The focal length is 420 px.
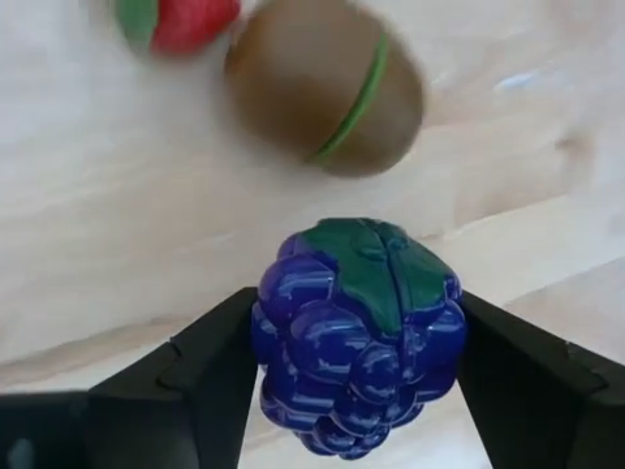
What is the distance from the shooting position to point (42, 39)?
0.129 metres

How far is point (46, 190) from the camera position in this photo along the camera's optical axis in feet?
0.446

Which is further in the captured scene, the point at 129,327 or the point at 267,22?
the point at 129,327

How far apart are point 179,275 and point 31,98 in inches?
2.84

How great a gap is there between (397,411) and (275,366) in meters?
0.026

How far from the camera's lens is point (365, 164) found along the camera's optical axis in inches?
5.32

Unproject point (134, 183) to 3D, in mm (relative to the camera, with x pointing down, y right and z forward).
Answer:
(-17, -60, 144)

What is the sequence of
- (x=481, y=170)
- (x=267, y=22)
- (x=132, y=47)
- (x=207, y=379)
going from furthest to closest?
(x=481, y=170) → (x=132, y=47) → (x=267, y=22) → (x=207, y=379)

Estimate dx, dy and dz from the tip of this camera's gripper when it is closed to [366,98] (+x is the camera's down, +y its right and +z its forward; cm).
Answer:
(-5.9, 0.3, 1.0)

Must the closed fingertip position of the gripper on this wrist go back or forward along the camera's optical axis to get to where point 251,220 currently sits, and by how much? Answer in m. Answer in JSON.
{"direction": "forward", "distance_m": 0.051}

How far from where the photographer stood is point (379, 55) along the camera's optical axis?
11.9 cm

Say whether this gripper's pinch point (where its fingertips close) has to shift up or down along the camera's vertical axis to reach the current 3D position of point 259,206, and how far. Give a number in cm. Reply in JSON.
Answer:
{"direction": "up", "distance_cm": 3.1}

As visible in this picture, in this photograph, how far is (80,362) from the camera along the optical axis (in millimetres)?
149

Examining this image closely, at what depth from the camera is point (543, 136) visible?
0.199 meters

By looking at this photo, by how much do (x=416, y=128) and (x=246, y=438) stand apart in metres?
0.140

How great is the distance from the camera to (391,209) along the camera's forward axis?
17.9 cm

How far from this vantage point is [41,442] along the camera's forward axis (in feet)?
0.117

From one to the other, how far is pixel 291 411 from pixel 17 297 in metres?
0.109

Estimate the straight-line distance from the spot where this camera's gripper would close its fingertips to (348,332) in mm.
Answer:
33

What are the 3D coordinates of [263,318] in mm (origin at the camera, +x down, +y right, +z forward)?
(17, -10, 87)

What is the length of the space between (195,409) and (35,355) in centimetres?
11.4

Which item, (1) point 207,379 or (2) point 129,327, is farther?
(2) point 129,327

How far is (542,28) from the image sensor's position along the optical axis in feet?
0.615

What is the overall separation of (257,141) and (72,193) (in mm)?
64

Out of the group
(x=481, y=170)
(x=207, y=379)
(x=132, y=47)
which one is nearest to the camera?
(x=207, y=379)

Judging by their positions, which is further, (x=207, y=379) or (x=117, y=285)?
(x=117, y=285)

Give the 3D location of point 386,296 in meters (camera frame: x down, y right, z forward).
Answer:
(0.012, 0.014, 0.080)
